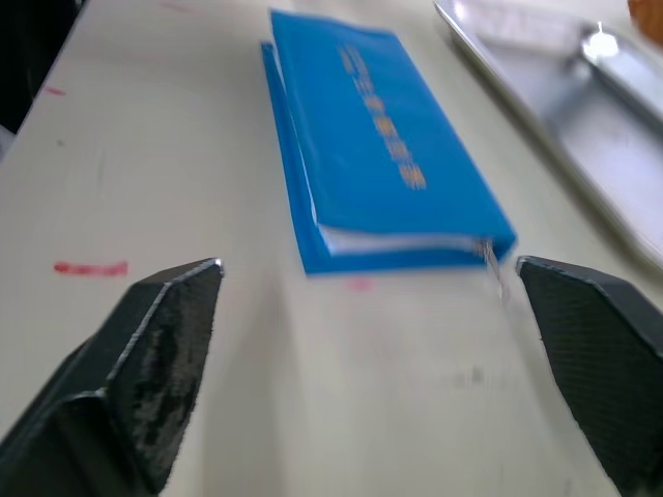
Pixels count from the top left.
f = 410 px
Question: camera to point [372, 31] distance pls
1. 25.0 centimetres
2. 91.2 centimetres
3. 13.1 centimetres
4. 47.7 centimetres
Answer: 1. 25.0 centimetres

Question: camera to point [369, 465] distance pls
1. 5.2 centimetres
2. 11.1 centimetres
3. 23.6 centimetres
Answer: 2. 11.1 centimetres

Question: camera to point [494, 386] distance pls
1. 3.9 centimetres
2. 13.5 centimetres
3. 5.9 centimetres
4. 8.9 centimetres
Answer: 2. 13.5 centimetres

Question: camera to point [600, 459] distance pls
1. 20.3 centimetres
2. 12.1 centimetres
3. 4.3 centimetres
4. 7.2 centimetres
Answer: 4. 7.2 centimetres

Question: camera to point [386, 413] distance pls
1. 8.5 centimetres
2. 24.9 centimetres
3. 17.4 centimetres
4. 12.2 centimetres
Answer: 4. 12.2 centimetres

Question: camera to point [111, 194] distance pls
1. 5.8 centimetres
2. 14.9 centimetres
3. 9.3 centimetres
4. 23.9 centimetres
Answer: 2. 14.9 centimetres

